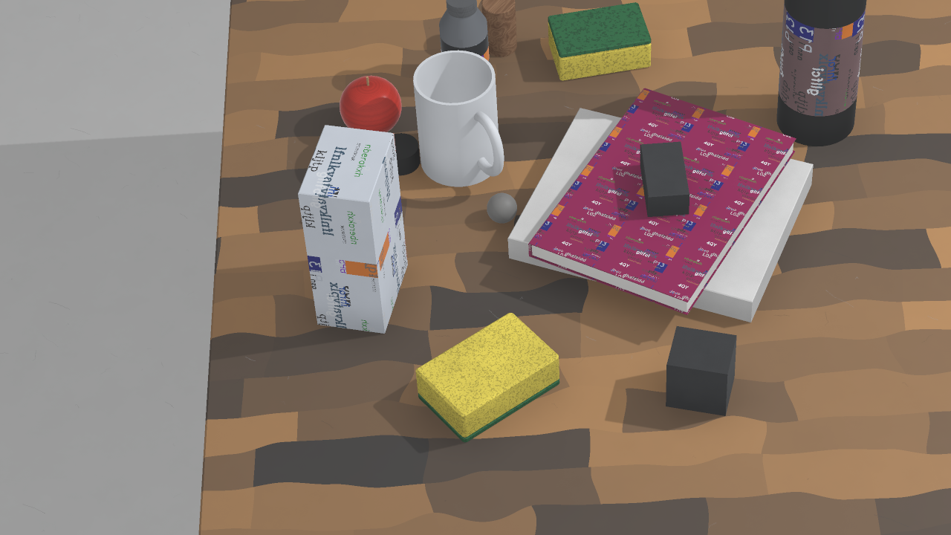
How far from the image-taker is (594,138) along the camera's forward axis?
7.108 ft

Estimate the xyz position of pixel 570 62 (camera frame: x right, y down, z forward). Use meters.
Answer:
(0.095, -0.205, 2.250)

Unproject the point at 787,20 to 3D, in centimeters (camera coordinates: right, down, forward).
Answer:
(29.2, -23.1, 210.2)

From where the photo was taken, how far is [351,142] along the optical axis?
1973mm

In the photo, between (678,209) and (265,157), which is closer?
(678,209)

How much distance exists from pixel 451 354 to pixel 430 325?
0.081 metres

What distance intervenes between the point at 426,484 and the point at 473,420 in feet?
0.226

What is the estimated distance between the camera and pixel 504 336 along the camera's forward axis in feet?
6.511

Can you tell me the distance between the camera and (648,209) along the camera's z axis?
2057 millimetres

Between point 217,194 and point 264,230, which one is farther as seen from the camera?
point 217,194

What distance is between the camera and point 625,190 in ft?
6.858

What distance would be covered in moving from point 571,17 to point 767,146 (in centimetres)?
27.4

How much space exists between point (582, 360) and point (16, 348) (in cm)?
129.0

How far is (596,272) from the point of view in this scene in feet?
6.666

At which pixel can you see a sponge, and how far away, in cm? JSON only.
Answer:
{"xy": [487, 377], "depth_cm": 195.3}

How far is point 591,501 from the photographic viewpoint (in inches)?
74.88

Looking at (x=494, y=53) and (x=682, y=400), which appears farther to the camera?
(x=494, y=53)

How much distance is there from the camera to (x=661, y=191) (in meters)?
2.049
